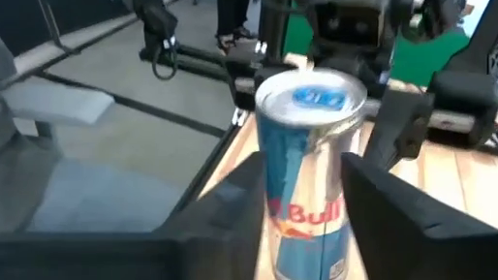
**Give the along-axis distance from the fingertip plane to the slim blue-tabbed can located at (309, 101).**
about 0.033 m

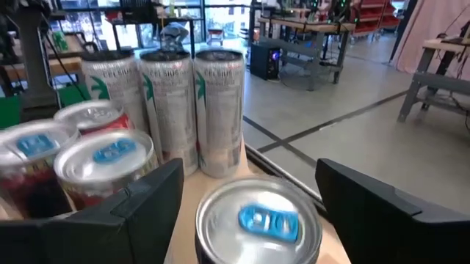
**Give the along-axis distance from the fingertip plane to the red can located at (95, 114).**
about 0.104 m

